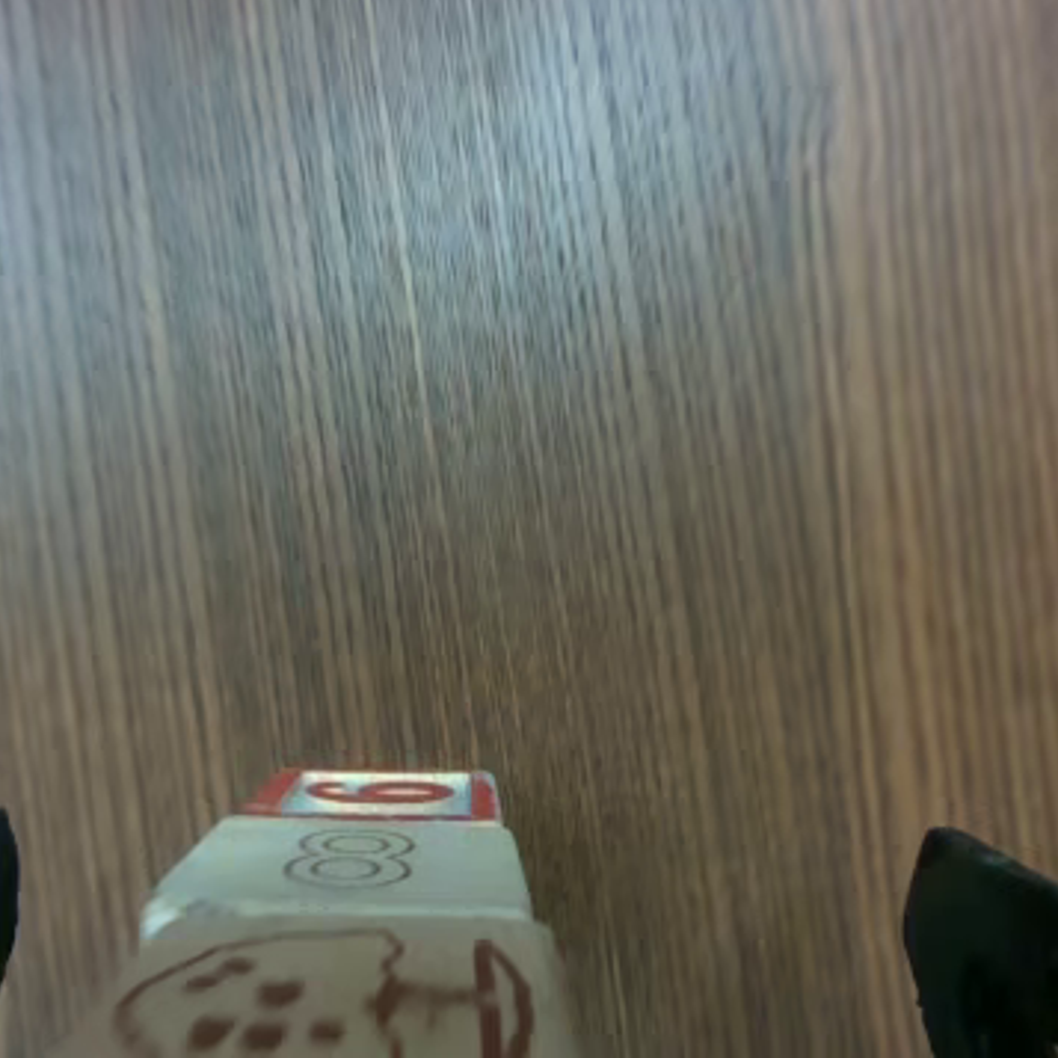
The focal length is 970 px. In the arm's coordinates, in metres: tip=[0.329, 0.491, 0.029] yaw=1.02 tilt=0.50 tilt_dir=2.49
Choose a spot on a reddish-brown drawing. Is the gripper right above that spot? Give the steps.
Reddish-brown drawing: at (283, 994)
Spot straight below the gripper: (460, 873)
Offset right in the image ≈ -0.012 m
Offset up in the image ≈ 0.003 m
Image right, in the arm's axes = (cos(yaw), sin(yaw)) = (cos(1.02), sin(1.02)) = (0.523, 0.852)
Image up, in the arm's axes = (-sin(yaw), cos(yaw)) = (-0.852, 0.523)
Move = offset right · image right + offset up · image up = -0.012 · (0.523, 0.852) + 0.003 · (-0.852, 0.523) = (-0.009, -0.009) m
Goal = tip + move = (0.329, 0.491) + (-0.009, -0.009) = (0.320, 0.482) m
Length of the move = √((-0.009)² + (-0.009)²) = 0.013 m
Lined up (within 0.02 m)? 0.013 < 0.02, so yes
